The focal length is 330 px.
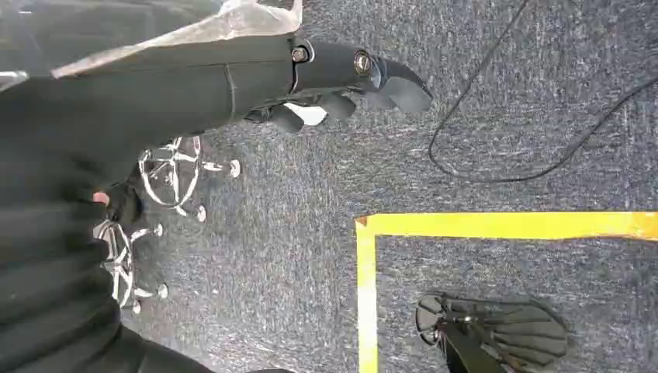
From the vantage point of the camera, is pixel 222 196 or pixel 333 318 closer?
pixel 333 318

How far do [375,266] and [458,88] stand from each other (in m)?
0.375

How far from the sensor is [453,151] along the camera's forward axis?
596 millimetres

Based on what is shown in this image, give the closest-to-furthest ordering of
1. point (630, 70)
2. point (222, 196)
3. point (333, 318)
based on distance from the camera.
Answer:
point (630, 70) < point (333, 318) < point (222, 196)

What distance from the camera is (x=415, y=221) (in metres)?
0.634

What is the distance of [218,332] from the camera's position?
3.087 feet

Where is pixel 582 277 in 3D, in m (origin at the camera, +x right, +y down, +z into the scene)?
(0.370, 0.134, 0.491)

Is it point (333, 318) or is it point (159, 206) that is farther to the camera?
point (159, 206)

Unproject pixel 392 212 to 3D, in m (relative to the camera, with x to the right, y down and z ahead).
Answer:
(0.114, 0.048, 0.659)

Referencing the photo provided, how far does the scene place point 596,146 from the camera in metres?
0.484

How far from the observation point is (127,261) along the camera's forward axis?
1.125m

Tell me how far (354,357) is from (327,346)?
69 mm

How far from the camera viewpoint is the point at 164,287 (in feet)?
3.522

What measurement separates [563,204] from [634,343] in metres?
0.209

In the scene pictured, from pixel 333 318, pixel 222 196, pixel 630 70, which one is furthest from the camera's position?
pixel 222 196

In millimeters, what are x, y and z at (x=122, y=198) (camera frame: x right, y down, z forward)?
(-716, 34, 1114)

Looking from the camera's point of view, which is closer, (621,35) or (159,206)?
(621,35)

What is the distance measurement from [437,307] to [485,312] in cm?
8.0

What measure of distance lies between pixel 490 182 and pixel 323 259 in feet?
1.261

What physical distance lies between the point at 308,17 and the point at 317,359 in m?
0.789

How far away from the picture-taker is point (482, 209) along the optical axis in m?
0.569

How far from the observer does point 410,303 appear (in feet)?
2.093

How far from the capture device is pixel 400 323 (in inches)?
25.54
